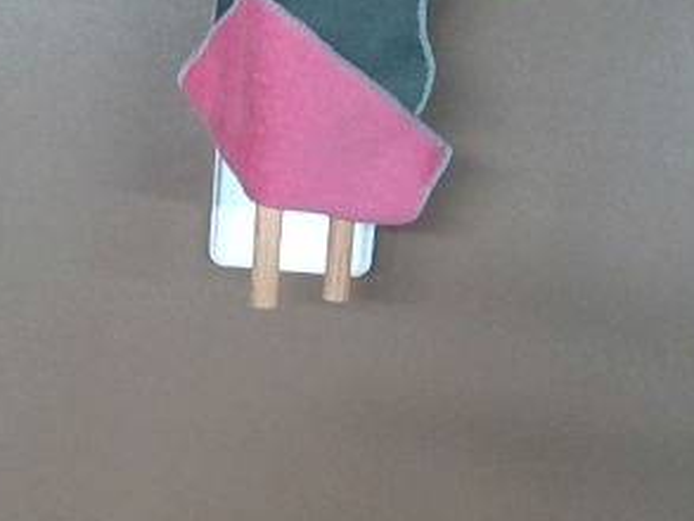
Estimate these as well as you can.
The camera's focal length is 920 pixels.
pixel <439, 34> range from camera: 23.5 inches.
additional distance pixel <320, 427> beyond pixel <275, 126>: 6.7 inches.
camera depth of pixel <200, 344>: 24.3 inches.
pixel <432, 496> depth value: 25.3 inches.
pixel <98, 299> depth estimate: 24.0 inches.
